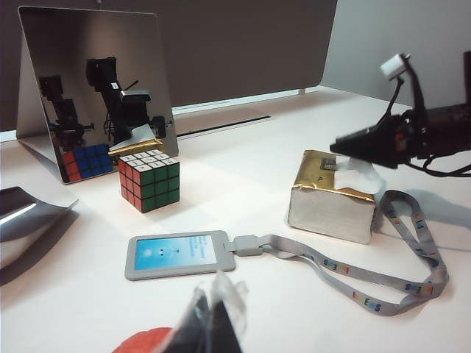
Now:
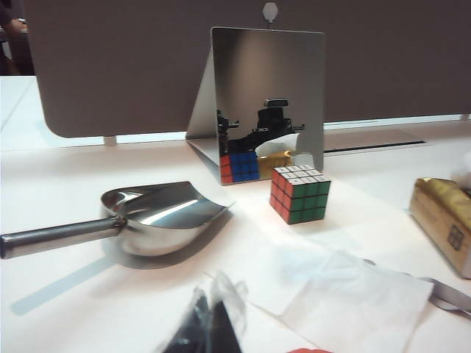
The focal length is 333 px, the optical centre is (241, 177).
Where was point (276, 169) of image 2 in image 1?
[121, 158]
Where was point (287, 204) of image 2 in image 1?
[138, 193]
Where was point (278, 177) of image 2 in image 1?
[125, 166]
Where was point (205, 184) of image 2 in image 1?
[44, 187]
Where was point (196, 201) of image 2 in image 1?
[32, 207]
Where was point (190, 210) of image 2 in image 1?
[24, 218]
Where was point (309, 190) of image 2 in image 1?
[158, 174]
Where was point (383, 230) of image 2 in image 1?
[234, 201]
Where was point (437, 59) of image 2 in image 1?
[272, 40]
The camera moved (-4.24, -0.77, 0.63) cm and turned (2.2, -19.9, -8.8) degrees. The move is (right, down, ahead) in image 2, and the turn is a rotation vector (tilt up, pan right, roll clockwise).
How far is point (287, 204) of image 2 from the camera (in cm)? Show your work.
Same point in image 1: (138, 193)
Lens distortion: small
With the camera's turn undone = (138, 193) rotated by (-2.2, 19.9, 8.8) degrees = (254, 198)
Shift in x = 254 - 287 = -33 px
Pixels from centre = 254 - 241 = 13 px
Depth = (focal length · move right - pixels from centre · move ahead) / shift = (333 · (-4.24) - 13 · 0.63) / (-33) = (-1411.92 - 8.19) / (-33) = -1420.11 / (-33) = 43.0 cm
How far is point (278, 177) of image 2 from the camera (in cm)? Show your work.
Same point in image 1: (125, 166)
Lens distortion: small
With the camera's turn undone = (125, 166) rotated by (-2.2, 19.9, 8.8) degrees = (247, 171)
Shift in x = 247 - 278 = -31 px
Pixels from centre = 247 - 241 = 6 px
Depth = (focal length · move right - pixels from centre · move ahead) / shift = (333 · (-4.24) - 6 · 0.63) / (-31) = (-1411.92 - 3.78) / (-31) = -1415.7 / (-31) = 45.7 cm
